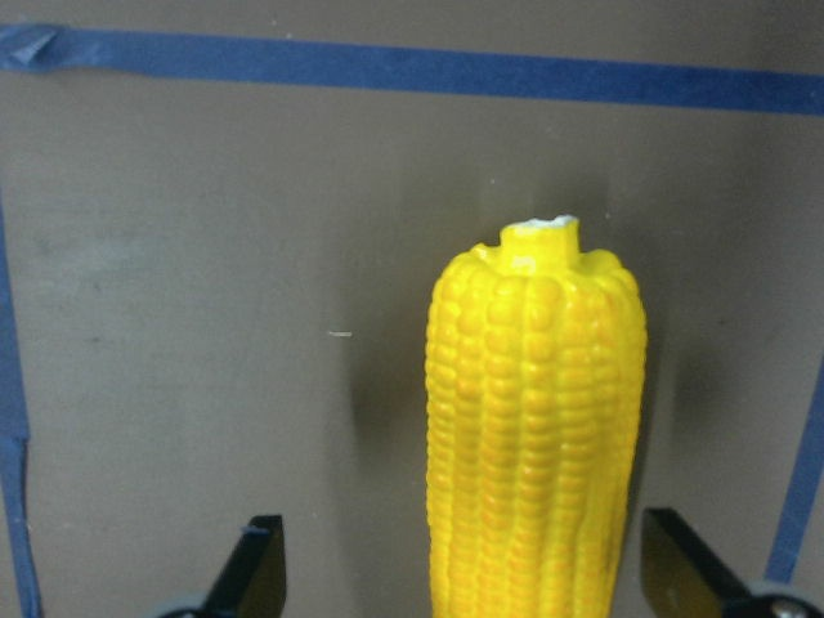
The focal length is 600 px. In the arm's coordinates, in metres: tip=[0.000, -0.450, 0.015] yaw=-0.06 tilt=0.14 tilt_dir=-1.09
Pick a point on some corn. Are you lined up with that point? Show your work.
Corn: at (536, 331)
Where the gripper would land: (459, 526)
Gap right in the image ≈ 0.013 m
Gap up in the image ≈ 0.060 m
Image right, in the arm's axes = (cos(yaw), sin(yaw)) = (cos(-0.06), sin(-0.06)) = (0.998, -0.060)
Image up, in the arm's axes = (-sin(yaw), cos(yaw)) = (0.060, 0.998)
Move = gap right × image right + gap up × image up = 0.013 × (0.998, -0.060) + 0.060 × (0.060, 0.998) = (0.017, 0.059) m
New position = tip + move = (0.000, -0.450) + (0.017, 0.059) = (0.017, -0.391) m
Length of the move = √(0.017² + 0.059²) = 0.061 m
Lined up (within 0.02 m)? 0.061 ≥ 0.02, so no
